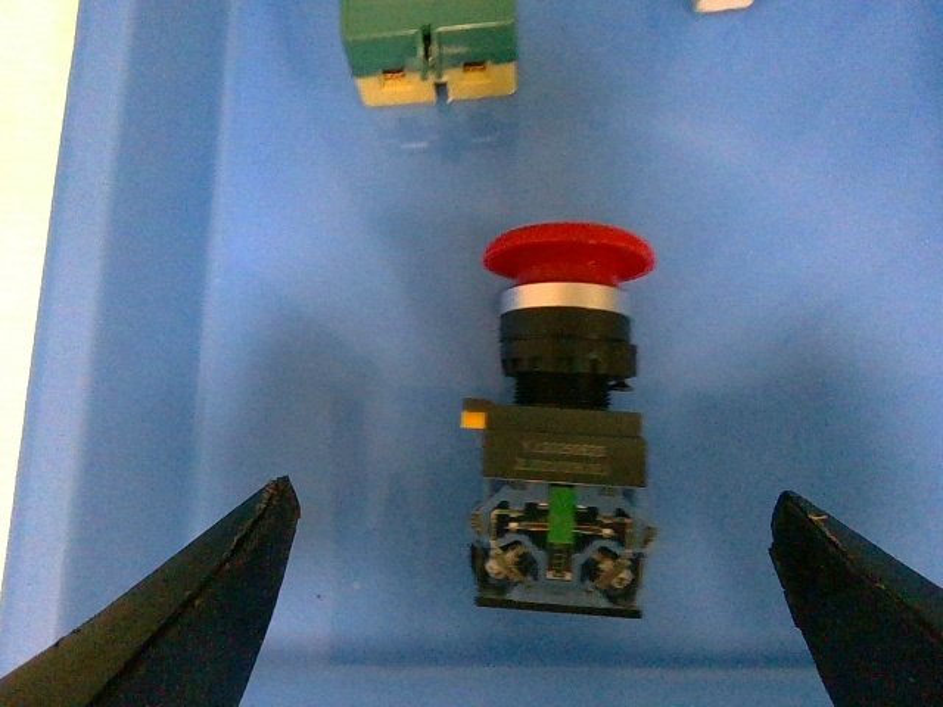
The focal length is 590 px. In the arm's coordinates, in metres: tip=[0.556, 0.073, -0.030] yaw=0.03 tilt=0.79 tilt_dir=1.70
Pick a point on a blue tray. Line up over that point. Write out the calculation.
Blue tray: pixel (179, 370)
Going straight down, the gripper lands at: (521, 489)
Error right in the image ≈ -0.086 m
Error up in the image ≈ 0.030 m
Image right, in the arm's axes = (cos(yaw), sin(yaw)) = (cos(0.03), sin(0.03)) = (1.000, 0.030)
Image up, in the arm's axes = (-sin(yaw), cos(yaw)) = (-0.030, 1.000)
Move = error right × image right + error up × image up = -0.086 × (1.000, 0.030) + 0.030 × (-0.030, 1.000) = (-0.087, 0.027) m
Target = tip + move = (0.556, 0.073) + (-0.087, 0.027) = (0.469, 0.100) m
Distance to move = √((-0.087)² + 0.027²) = 0.091 m
Lined up to begin with (within 0.02 m)? 0.091 ≥ 0.02, so no
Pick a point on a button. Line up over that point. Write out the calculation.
Button: pixel (563, 427)
Going straight down, the gripper lands at: (521, 489)
Error right in the image ≈ 0.008 m
Error up in the image ≈ 0.012 m
Image right, in the arm's axes = (cos(yaw), sin(yaw)) = (cos(0.03), sin(0.03)) = (1.000, 0.030)
Image up, in the arm's axes = (-sin(yaw), cos(yaw)) = (-0.030, 1.000)
Move = error right × image right + error up × image up = 0.008 × (1.000, 0.030) + 0.012 × (-0.030, 1.000) = (0.008, 0.012) m
Target = tip + move = (0.556, 0.073) + (0.008, 0.012) = (0.564, 0.085) m
Distance to move = √(0.008² + 0.012²) = 0.014 m
Lined up to begin with (within 0.02 m)? 0.014 < 0.02, so yes
